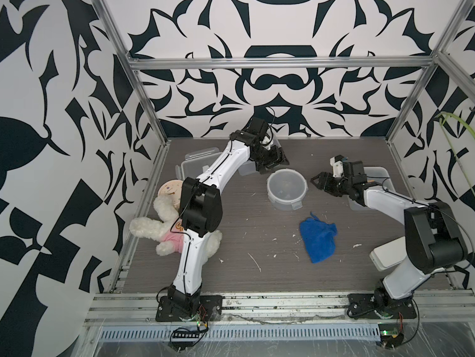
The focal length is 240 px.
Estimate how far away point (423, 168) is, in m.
1.021
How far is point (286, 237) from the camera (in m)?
0.906
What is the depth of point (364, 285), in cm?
80.0
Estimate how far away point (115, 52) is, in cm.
88.6
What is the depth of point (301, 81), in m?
1.034
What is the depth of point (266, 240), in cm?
89.7
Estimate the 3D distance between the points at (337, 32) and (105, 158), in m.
0.949
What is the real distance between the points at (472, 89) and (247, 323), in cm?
100.4
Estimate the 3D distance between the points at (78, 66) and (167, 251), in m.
0.624
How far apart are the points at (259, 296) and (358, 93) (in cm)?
91.4
